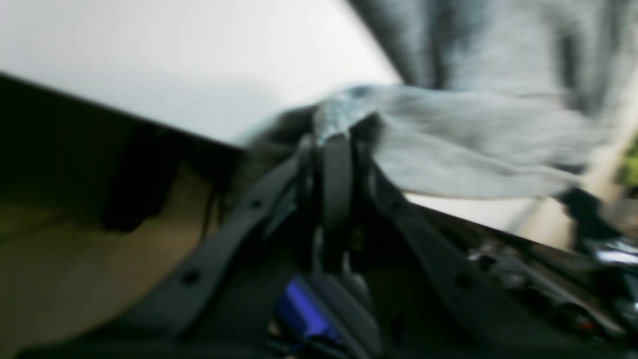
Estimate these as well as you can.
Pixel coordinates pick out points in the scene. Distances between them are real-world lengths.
### Find the distance between the spot at (420, 249) and the spot at (623, 210). Use a full sentence.
The 3D distance between the spot at (420, 249) and the spot at (623, 210) comes to 187.5cm.

### Find the distance between the spot at (170, 20) and the spot at (265, 227). Use a full sentence.
The 3D distance between the spot at (170, 20) and the spot at (265, 227) comes to 6.4cm.

### Find the distance between the spot at (7, 56) and the spot at (161, 76). Use a full sentence.
The 3D distance between the spot at (7, 56) and the spot at (161, 76) comes to 3.3cm.

### From the camera's viewpoint, is the spot at (420, 249) closer in than the spot at (623, 210)? Yes or no?
yes

### The spot at (7, 56) closer than 13cm to the lens? Yes or no?
yes

### What's the depth to the spot at (161, 76)? Use a full sentence.
The spot at (161, 76) is at a depth of 9.8cm.

### I want to know how far the spot at (170, 20) is from the camera. Use a full sentence.
The spot at (170, 20) is at a depth of 9.3cm.

